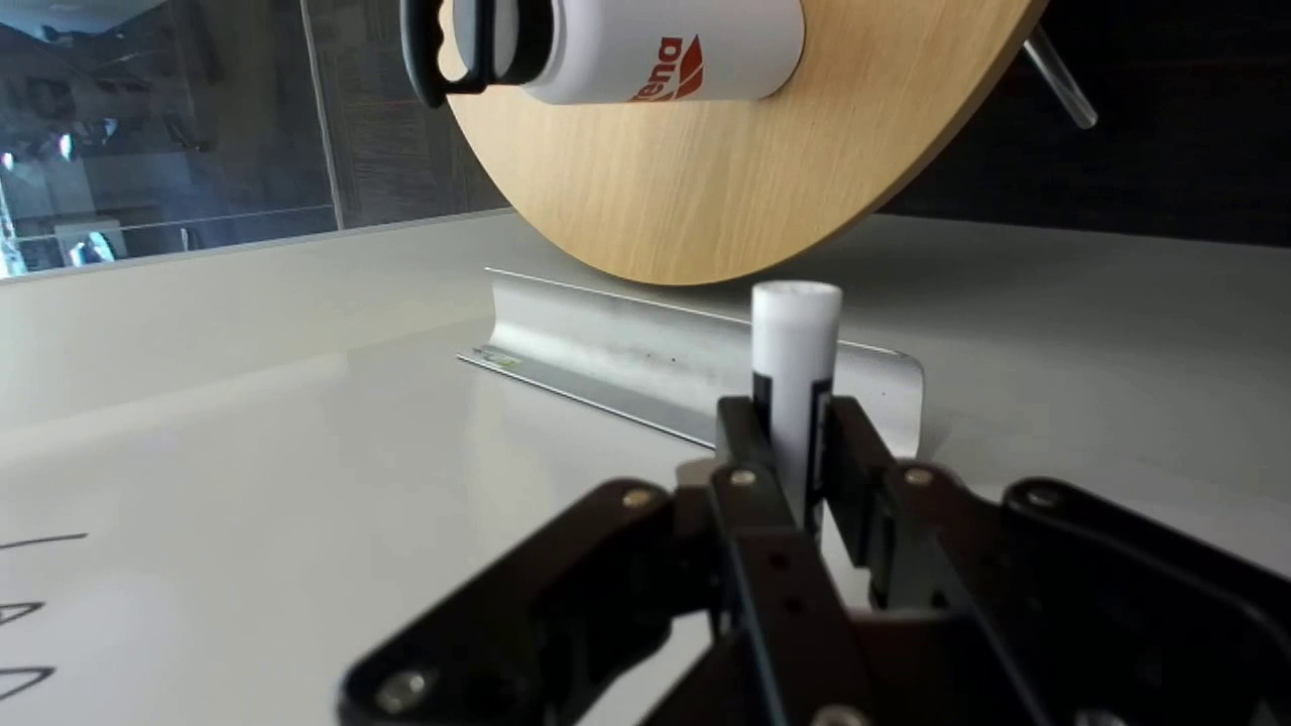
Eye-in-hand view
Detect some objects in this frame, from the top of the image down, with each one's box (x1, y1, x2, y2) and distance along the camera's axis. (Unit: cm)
1. white water bottle: [401, 0, 804, 107]; 40.6 cm
2. whiteboard: [0, 324, 706, 726]; 27.8 cm

